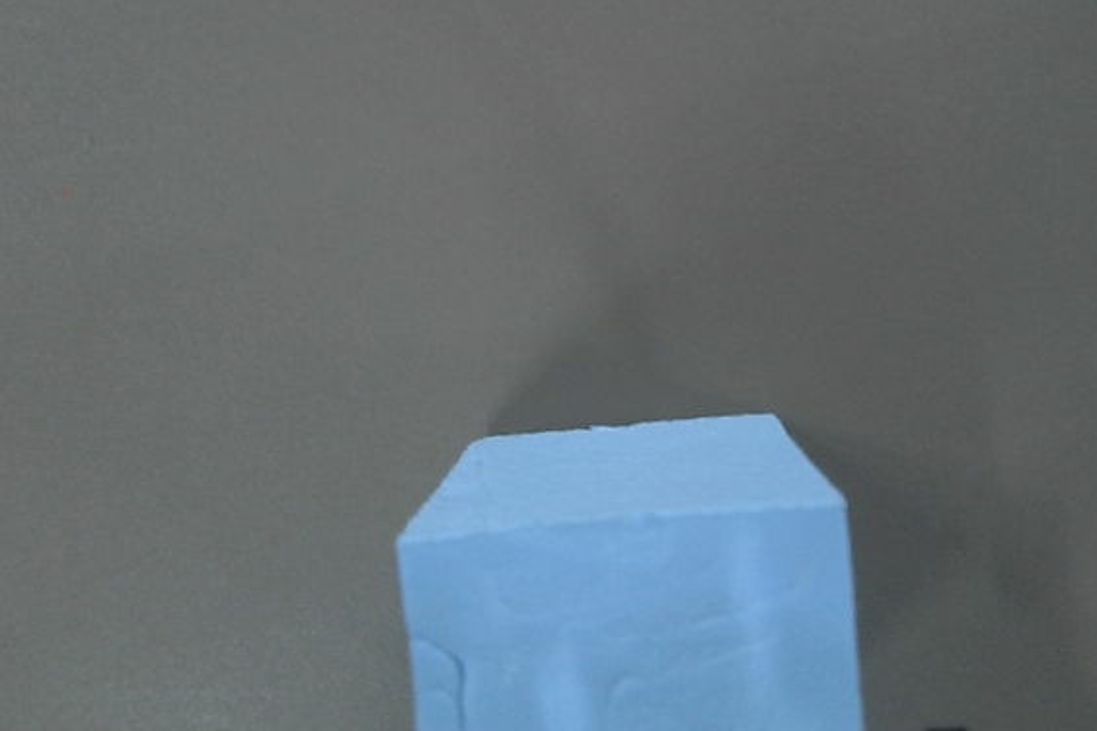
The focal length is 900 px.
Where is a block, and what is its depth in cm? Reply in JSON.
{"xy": [634, 577], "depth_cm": 12.0}
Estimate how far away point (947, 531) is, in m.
0.18
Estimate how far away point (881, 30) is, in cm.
17.6
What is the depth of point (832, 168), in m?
0.18
